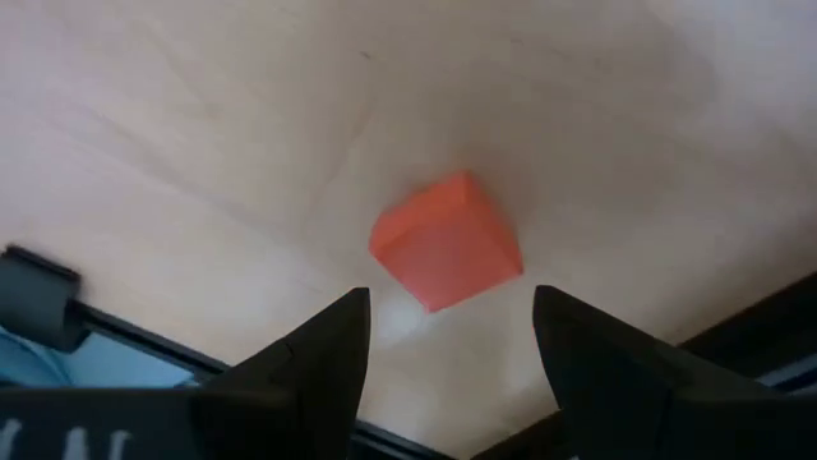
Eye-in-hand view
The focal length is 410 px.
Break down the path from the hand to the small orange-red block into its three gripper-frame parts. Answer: left by 0.0 in / up by 0.7 in / forward by 0.1 in
